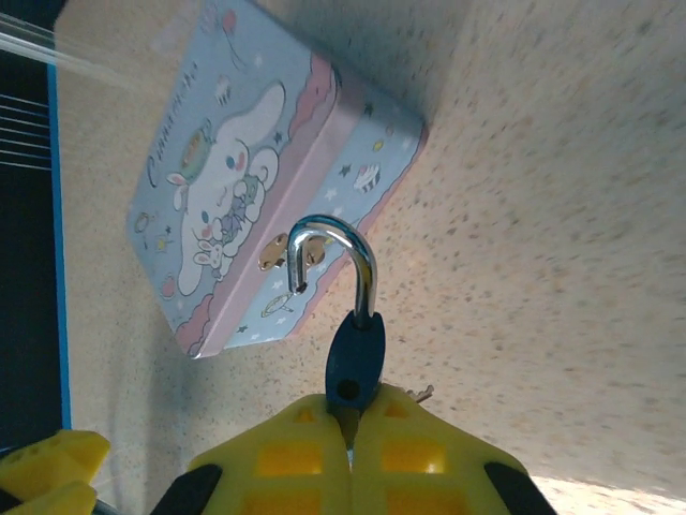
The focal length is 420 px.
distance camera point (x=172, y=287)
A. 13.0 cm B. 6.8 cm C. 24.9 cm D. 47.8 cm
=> C.
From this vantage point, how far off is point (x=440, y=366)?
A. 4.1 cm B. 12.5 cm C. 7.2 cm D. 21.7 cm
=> D.
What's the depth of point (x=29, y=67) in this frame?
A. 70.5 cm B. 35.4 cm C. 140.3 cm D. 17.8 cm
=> A.
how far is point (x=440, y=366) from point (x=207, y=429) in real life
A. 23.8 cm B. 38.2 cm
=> A.
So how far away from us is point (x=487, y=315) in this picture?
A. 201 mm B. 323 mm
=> A.
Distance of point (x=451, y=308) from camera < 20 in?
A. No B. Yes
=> B.
